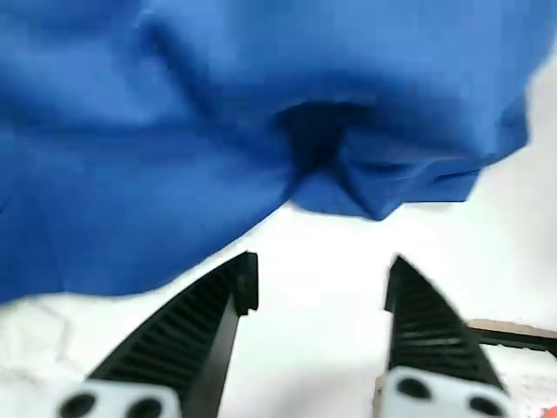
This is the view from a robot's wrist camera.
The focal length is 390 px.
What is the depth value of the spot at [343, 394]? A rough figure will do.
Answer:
24 centimeters
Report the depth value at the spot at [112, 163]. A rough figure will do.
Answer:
17 centimeters
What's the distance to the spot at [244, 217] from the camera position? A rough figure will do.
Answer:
18 centimeters
